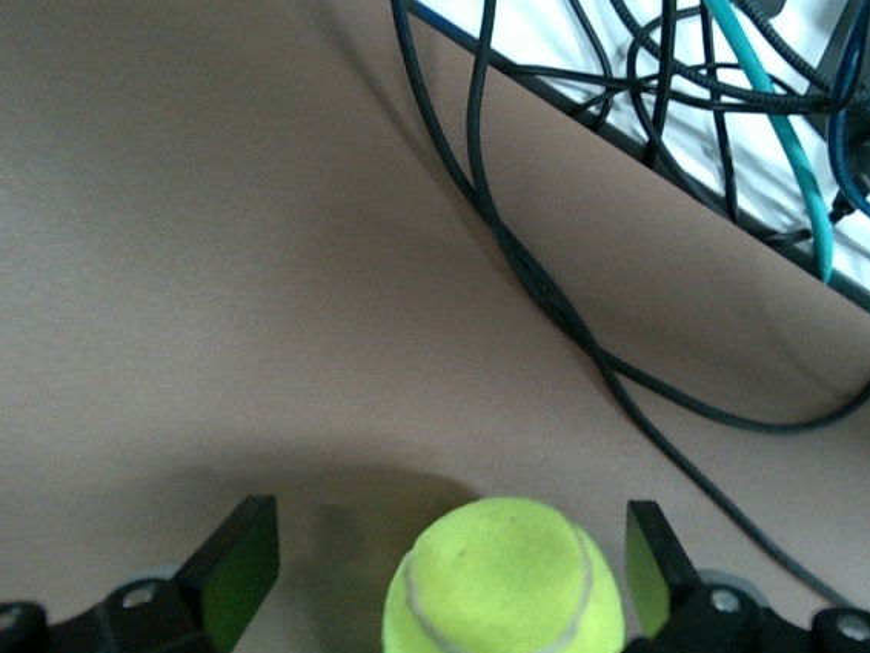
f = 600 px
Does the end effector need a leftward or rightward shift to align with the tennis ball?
right

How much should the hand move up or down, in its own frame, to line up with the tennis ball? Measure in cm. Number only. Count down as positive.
0.5

